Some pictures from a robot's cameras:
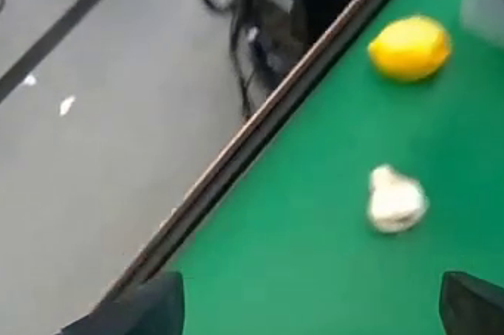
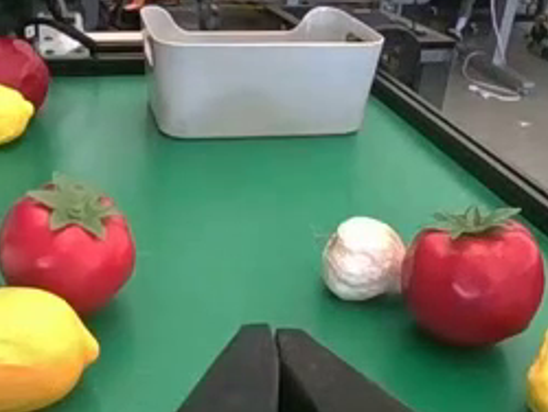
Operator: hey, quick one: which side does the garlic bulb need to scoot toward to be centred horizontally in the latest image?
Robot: left
